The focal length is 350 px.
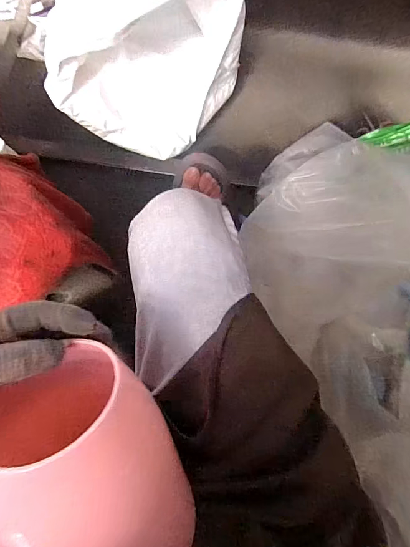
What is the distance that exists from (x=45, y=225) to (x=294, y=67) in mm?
812

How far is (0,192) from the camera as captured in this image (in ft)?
1.423

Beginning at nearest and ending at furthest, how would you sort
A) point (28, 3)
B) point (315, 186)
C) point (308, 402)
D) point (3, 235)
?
point (308, 402)
point (3, 235)
point (315, 186)
point (28, 3)

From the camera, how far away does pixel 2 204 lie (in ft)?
1.417

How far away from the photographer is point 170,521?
293 mm

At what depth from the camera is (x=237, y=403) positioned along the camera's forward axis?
33.4 centimetres

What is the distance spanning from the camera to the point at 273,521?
322mm

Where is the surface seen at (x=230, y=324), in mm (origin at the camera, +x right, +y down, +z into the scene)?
(23, 44, 318)

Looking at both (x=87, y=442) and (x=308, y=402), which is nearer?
(x=87, y=442)

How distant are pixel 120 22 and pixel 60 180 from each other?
0.420m

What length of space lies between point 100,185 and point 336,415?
67.7 cm

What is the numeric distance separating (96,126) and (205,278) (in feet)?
1.576

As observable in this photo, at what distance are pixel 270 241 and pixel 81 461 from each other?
1.345 ft

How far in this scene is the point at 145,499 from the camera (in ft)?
0.910

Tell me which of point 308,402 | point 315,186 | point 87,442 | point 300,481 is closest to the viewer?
point 87,442

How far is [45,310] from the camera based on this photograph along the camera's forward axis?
10.28 inches

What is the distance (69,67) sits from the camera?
565mm

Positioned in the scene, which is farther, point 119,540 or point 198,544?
point 198,544

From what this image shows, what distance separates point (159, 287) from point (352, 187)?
0.320 meters

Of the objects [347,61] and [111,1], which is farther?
[347,61]

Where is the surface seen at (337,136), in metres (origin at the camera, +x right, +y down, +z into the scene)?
(0.242, -0.252, 0.640)

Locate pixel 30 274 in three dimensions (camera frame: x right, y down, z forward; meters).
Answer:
(-0.211, 0.001, 0.421)

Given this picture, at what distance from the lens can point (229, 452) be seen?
0.335m
